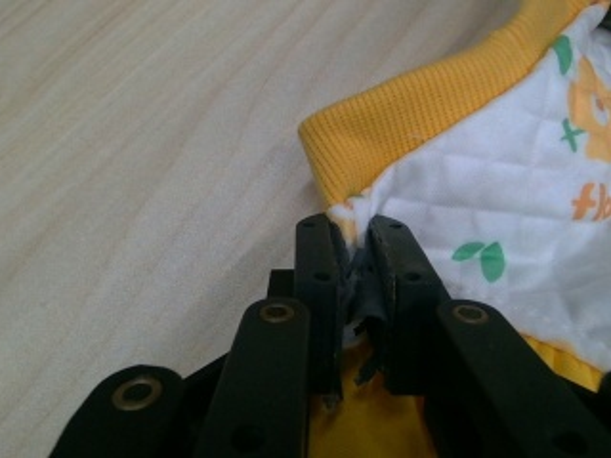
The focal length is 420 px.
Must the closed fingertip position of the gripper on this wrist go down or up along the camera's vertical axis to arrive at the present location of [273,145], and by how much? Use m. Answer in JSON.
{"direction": "up", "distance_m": 0.033}

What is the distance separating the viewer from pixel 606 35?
0.365 feet

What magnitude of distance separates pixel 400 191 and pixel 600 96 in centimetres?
5.5

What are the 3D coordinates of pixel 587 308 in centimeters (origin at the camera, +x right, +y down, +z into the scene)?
(6.2, 1.7, 8.9)

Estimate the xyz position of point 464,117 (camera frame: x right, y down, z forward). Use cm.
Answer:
(3.5, -2.5, 9.0)

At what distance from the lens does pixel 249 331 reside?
0.213 ft

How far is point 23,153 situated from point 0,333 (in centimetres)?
5.2

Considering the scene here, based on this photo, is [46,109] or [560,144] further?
[46,109]

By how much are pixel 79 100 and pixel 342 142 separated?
89mm

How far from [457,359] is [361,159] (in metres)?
0.050

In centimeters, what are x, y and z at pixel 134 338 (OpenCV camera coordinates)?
(-4.6, 2.9, 11.2)

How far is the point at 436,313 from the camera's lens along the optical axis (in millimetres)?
70

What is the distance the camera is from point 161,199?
4.79 inches

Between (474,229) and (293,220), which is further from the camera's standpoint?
(293,220)

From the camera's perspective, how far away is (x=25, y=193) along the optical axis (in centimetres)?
12.2

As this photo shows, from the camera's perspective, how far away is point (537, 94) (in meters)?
0.091

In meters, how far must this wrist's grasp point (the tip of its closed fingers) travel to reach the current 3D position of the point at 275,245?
0.021

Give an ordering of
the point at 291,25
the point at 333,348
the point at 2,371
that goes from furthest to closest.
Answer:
the point at 291,25, the point at 2,371, the point at 333,348

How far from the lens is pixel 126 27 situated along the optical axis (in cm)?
13.7

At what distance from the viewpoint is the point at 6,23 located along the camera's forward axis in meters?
0.137

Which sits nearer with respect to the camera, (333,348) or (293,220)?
(333,348)

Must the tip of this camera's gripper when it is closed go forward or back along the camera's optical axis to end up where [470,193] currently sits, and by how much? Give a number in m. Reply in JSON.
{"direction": "back", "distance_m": 0.019}

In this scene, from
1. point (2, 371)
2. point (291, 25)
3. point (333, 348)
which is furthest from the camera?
point (291, 25)

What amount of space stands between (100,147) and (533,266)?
124mm

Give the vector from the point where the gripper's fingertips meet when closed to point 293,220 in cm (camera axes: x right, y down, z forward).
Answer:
(-1.5, -1.0, 0.7)

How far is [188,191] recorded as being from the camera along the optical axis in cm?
12.2

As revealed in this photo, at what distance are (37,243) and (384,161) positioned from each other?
99 mm
